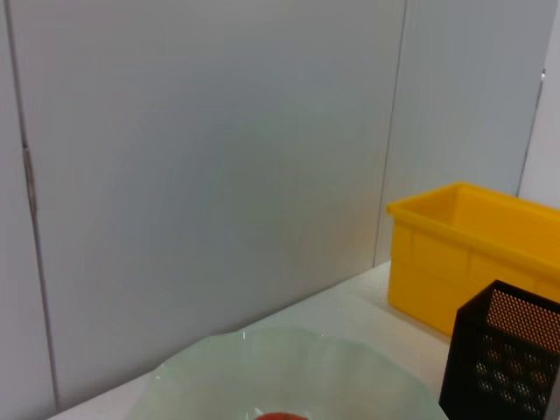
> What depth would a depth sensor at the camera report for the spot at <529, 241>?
It's roughly 58.4 cm from the lens.
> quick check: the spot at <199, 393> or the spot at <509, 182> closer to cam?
Looks like the spot at <199, 393>.
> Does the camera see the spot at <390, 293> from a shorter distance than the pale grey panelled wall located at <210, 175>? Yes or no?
No.
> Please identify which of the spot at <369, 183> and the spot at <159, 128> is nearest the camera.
The spot at <159, 128>.
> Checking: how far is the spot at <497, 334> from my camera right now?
Approximately 36.8 cm.
